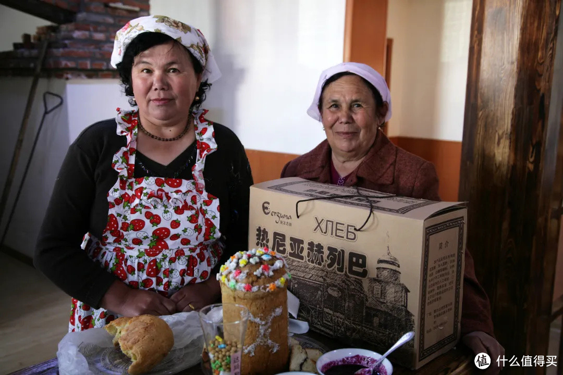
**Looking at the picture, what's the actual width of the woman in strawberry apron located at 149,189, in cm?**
43

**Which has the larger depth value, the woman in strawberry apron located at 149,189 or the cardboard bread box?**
woman in strawberry apron

